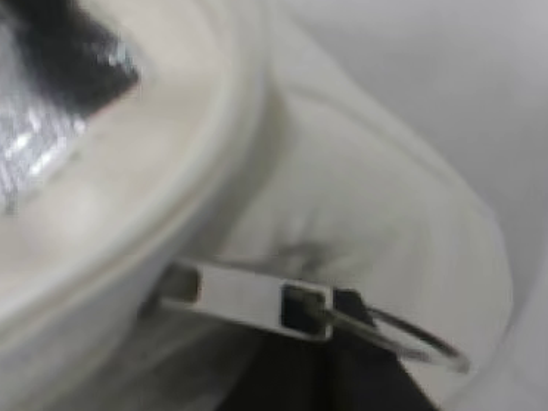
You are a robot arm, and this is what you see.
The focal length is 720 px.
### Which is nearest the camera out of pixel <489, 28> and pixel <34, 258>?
pixel <34, 258>

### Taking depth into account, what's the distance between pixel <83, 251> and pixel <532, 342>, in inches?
4.9 inches

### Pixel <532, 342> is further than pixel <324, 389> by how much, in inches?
2.4 inches

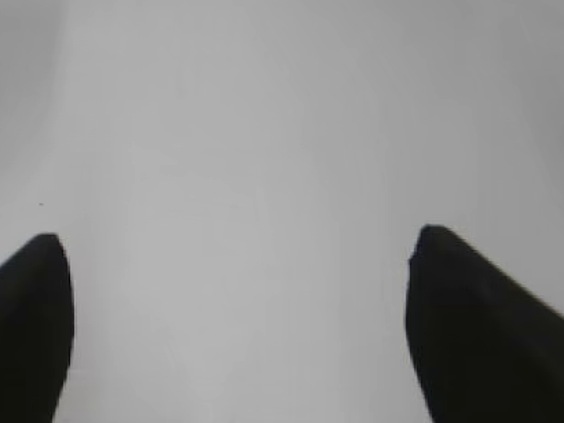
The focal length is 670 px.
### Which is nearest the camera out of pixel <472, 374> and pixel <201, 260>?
pixel <472, 374>

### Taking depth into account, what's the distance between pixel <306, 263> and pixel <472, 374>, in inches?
10.4 inches

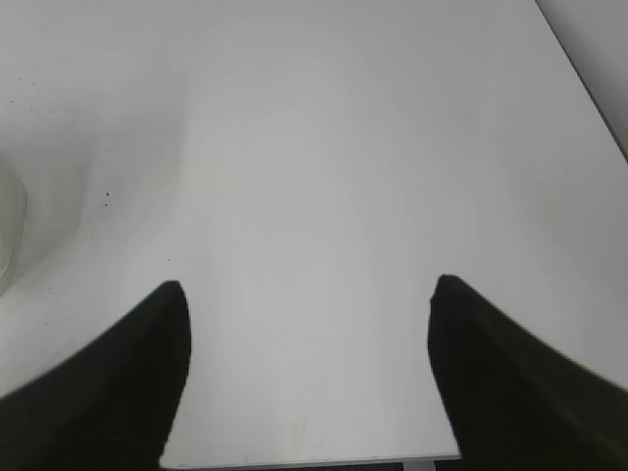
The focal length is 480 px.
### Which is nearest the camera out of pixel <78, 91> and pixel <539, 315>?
pixel <539, 315>

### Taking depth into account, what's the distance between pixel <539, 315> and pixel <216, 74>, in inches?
14.7 inches

